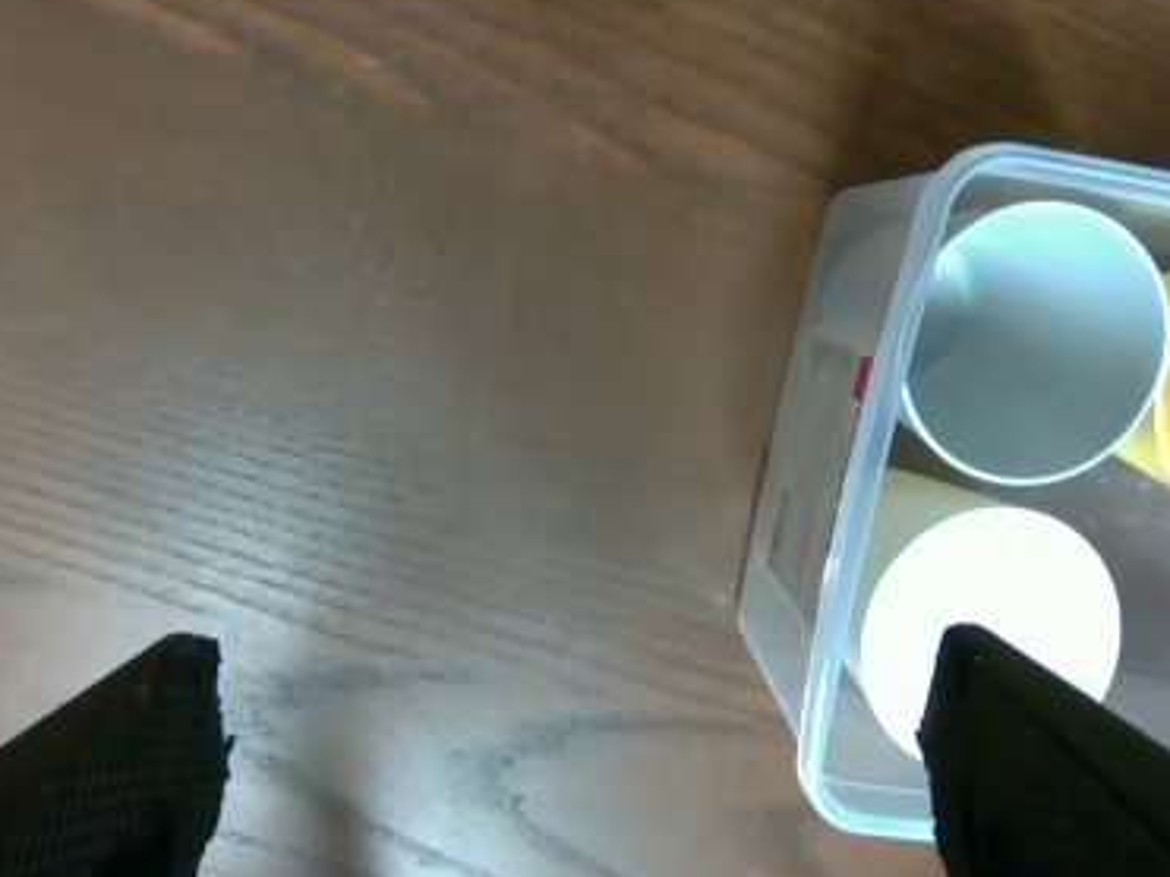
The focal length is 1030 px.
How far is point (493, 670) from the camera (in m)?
0.357
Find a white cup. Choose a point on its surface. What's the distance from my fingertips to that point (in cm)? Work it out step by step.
Where the fingertips would meet: pixel (543, 682), depth ≈ 9.5 cm
White cup: pixel (1039, 354), depth ≈ 31.4 cm
Ahead = object depth − fingertip depth = 31.4 − 9.5 = 21.9 cm
Right of the fingertips ≈ 15.0 cm
Down from the fingertips ≈ -2.3 cm
Total distance = √(ahead² + right² + down²) = √(21.9² + 15.0² + (-2.3)²) = 26.6 cm
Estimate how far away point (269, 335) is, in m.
0.333
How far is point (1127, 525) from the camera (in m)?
0.381
